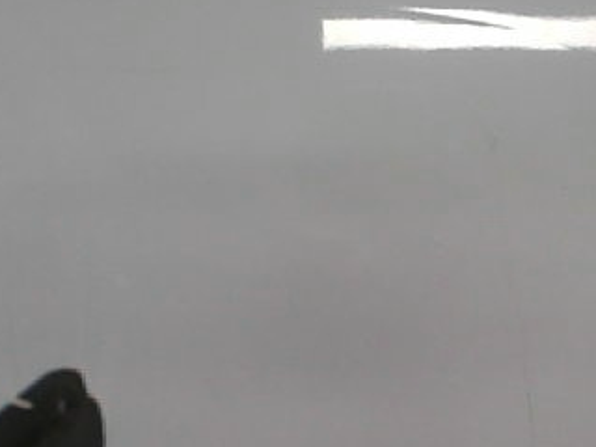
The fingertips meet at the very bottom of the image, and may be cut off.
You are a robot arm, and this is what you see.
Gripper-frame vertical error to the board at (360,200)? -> 78 millimeters down
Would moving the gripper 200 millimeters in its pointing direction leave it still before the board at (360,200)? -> yes
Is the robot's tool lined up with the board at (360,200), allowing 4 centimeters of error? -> no
